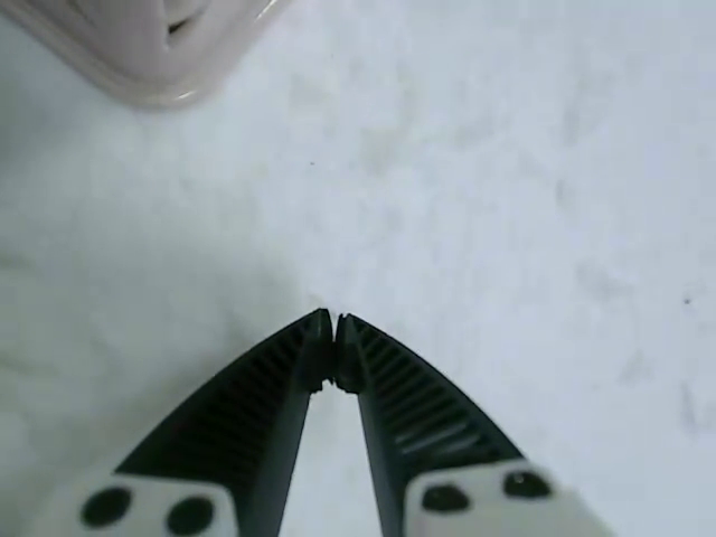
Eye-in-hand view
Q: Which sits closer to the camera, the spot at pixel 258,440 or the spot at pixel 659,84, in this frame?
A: the spot at pixel 258,440
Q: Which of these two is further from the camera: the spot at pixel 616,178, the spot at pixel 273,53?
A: the spot at pixel 616,178
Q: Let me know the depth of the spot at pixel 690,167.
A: roughly 9.3 in
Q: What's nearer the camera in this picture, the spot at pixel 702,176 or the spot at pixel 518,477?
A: the spot at pixel 518,477
